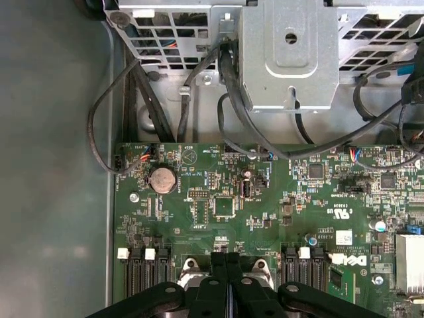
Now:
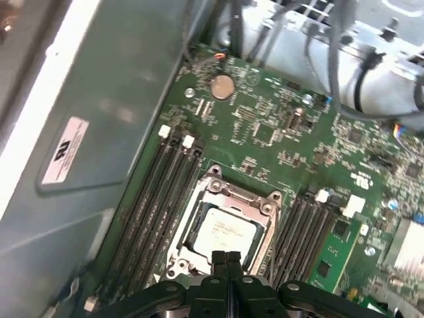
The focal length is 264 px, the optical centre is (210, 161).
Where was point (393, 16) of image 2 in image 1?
[290, 84]
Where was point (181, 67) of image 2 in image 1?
[116, 176]
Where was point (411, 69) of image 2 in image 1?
[346, 75]
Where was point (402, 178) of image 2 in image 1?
[380, 193]
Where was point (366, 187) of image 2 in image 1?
[347, 217]
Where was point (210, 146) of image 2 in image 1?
[175, 241]
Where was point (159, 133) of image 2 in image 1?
[119, 257]
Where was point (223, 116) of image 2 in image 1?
[176, 206]
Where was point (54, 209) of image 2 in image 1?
out of view
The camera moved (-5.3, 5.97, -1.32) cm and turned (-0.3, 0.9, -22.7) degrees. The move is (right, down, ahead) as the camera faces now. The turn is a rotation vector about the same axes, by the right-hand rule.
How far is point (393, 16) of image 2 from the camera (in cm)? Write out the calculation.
Same point in image 1: (290, 84)
Lens distortion: small
Corrected for the turn = (290, 84) rotated by (0.3, -0.9, 22.7) degrees = (309, 119)
Parallax in y = 119 - 16 = 103 px
Pixels from centre = 119 - 161 = -42 px
Depth = (focal length × move down - pixels from centre × move ahead) / parallax = (264 × 5.97 - (-42) × (-1.32)) / 103 = (1576.08 - 55.44) / 103 = 1520.64 / 103 = 14.8 cm
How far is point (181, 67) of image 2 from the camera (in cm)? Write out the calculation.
Same point in image 1: (116, 176)
Lens distortion: small
Corrected for the turn = (116, 176) rotated by (0.3, -0.9, 22.7) degrees = (113, 136)
Parallax in y = 136 - 67 = 69 px
Pixels from centre = 136 - 161 = -25 px
Depth = (focal length × move down - pixels from centre × move ahead) / parallax = (264 × 5.97 - (-25) × (-1.32)) / 69 = (1576.08 - 33) / 69 = 1543.08 / 69 = 22.4 cm
